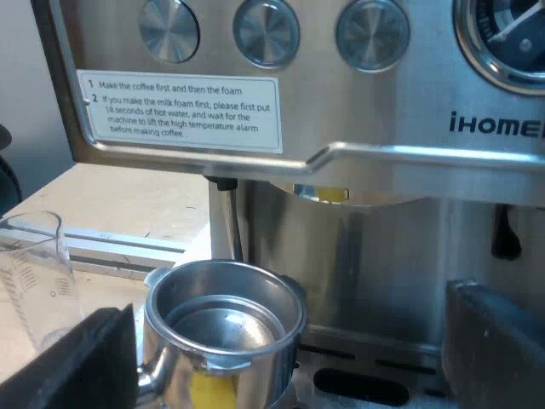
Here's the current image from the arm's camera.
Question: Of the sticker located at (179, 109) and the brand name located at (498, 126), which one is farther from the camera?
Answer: sticker

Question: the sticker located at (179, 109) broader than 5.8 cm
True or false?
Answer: false

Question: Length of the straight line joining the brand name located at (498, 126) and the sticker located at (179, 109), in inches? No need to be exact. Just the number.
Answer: 4

